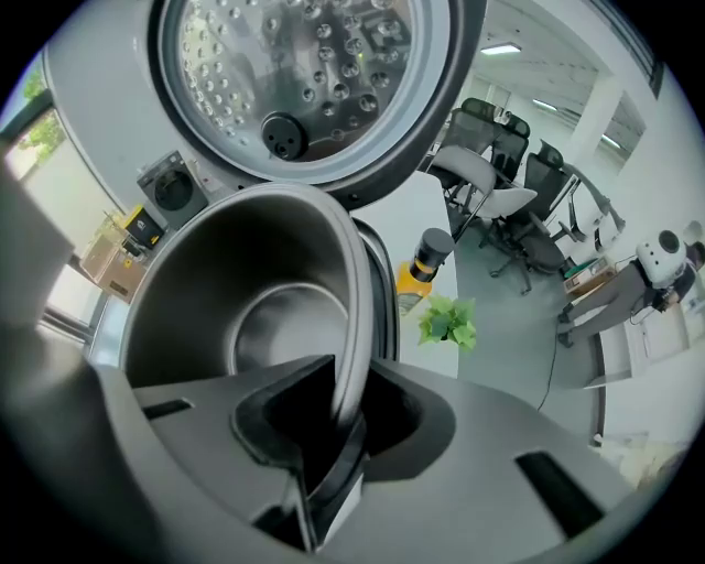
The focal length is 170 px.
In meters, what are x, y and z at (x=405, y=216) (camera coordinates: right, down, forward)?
(0.158, -0.179, 0.457)

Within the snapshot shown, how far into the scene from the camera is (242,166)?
0.140 m

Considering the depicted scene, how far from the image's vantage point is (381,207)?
468mm

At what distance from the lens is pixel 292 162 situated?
0.453 feet

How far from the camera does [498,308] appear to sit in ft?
3.672

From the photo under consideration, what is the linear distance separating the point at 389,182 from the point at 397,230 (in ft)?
1.059

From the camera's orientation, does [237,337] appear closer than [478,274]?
Yes

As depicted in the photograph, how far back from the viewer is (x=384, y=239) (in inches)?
16.15

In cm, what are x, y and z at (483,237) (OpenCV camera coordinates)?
(139.4, -42.8, 147.4)

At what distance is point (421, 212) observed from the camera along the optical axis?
1.556 ft

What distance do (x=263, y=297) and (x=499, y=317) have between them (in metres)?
1.633

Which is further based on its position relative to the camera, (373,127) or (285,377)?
(373,127)

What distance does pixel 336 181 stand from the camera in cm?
13.9

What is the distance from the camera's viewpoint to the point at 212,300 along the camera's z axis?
0.141 m

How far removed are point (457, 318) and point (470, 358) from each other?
1.082m

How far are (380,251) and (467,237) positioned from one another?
1.745 m

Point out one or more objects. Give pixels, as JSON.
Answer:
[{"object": "inner pot", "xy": [264, 331]}]

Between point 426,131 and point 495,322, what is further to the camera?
point 495,322
